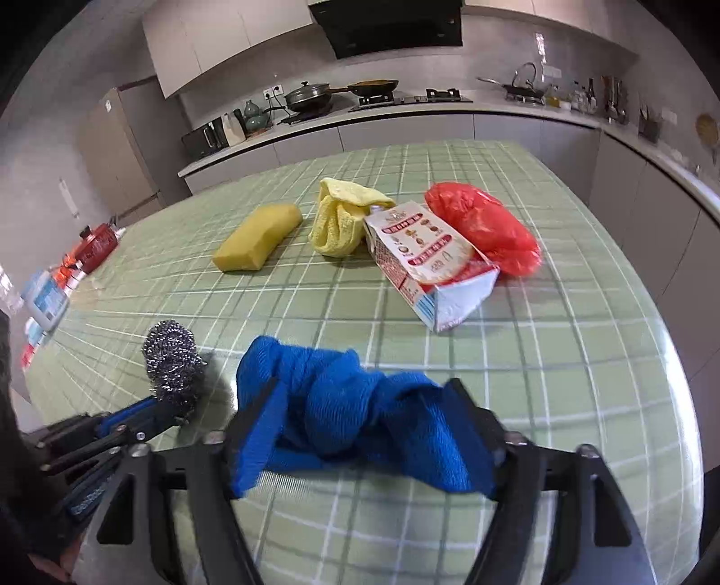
Point (413, 119) has a depth from the camera of 122.2 centimeters.
The range from the camera to point (453, 124) is 120.3 centimeters.
Checking point (466, 122) against point (402, 498), the one with less depth is point (402, 498).
Point (271, 415) sits 9.2 centimeters from the camera.
As the crow flies, point (402, 498) to point (271, 415) is 7.6 centimeters.
Point (142, 429) is at a depth of 11.1 centimeters.
The camera is separated from point (489, 336) by 16.0 centimeters.
